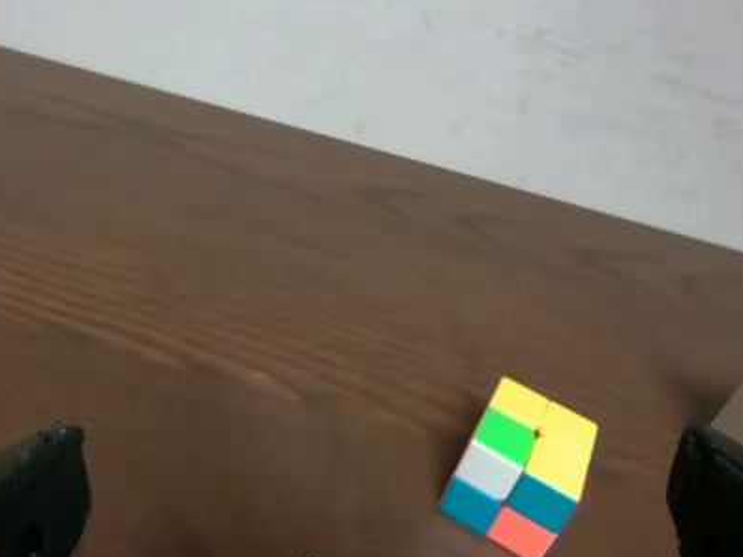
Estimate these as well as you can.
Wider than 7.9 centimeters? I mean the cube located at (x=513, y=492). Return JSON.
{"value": false}
